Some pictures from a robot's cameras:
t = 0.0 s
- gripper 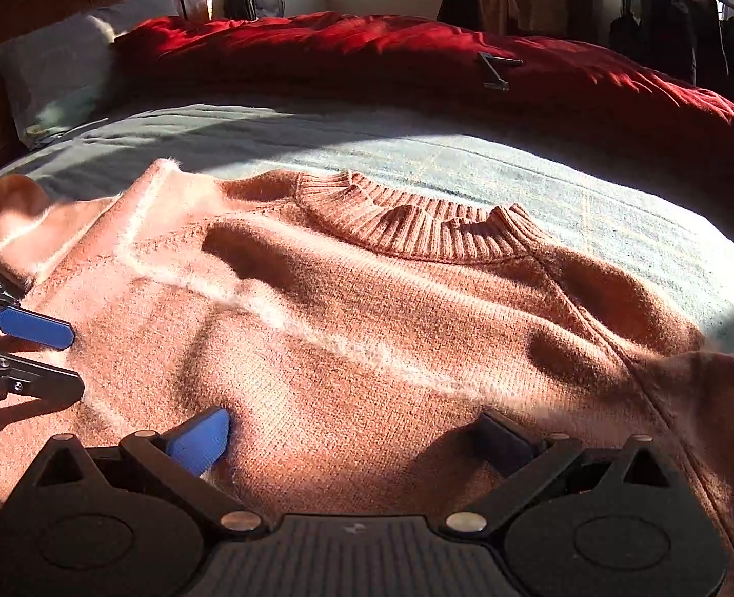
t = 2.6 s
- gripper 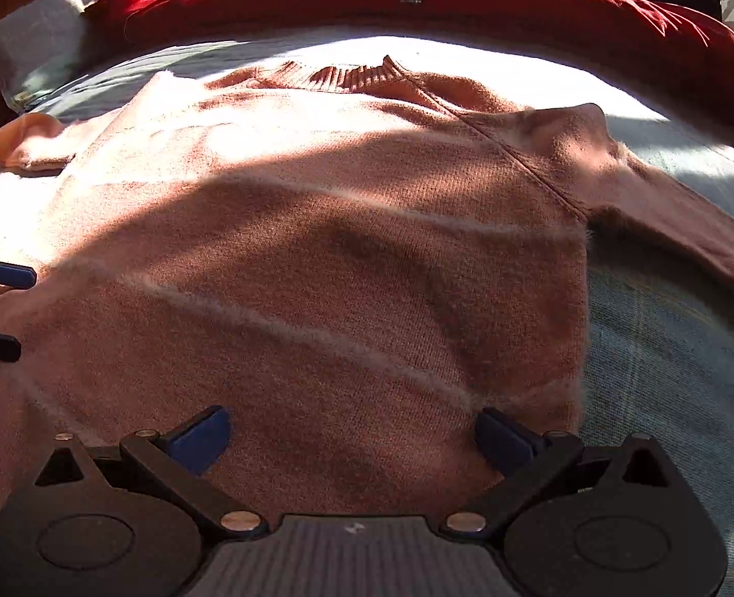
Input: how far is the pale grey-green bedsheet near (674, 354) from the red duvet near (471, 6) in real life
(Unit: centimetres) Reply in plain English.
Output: The distance from the red duvet near (471, 6) to the pale grey-green bedsheet near (674, 354) is 62.4 cm.
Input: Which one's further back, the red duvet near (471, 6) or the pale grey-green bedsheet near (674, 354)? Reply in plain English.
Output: Measured from the camera, the farther of the red duvet near (471, 6) and the pale grey-green bedsheet near (674, 354) is the red duvet.
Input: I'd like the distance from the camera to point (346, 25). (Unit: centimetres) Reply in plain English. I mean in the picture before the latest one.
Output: From the lens, point (346, 25) is about 62.8 cm away.
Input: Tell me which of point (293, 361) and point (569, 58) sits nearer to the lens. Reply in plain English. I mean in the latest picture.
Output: Between point (293, 361) and point (569, 58), the lens is nearest to point (293, 361).
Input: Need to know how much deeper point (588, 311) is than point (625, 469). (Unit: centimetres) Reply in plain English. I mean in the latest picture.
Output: Point (588, 311) sits deeper in the scene than point (625, 469), by 10.7 cm.
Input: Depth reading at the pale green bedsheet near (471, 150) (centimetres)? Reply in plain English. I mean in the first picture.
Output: The distance between the lens and the pale green bedsheet near (471, 150) is 37.9 cm.
